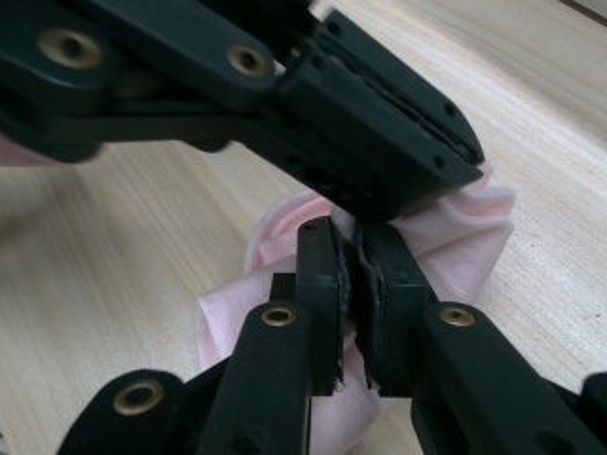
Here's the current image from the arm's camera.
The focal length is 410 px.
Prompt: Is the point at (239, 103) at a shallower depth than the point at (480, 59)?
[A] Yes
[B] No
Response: [A] Yes

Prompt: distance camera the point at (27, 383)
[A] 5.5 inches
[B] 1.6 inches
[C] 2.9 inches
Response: [A] 5.5 inches

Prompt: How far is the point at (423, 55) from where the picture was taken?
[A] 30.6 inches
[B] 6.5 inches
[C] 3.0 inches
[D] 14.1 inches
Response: [B] 6.5 inches

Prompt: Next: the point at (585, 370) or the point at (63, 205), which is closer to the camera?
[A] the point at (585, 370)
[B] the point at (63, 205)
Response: [A] the point at (585, 370)

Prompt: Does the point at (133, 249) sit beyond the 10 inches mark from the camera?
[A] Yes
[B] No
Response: [B] No

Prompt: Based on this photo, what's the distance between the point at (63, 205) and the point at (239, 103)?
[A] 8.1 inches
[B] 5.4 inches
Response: [B] 5.4 inches

